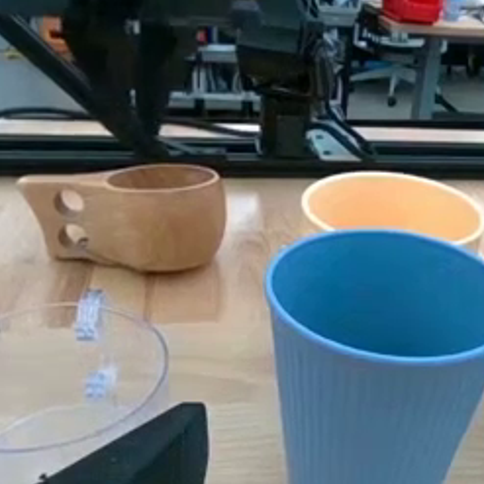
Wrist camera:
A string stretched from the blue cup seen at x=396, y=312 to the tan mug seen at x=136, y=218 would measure 27.6 cm.
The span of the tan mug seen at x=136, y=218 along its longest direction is 14.6 cm.
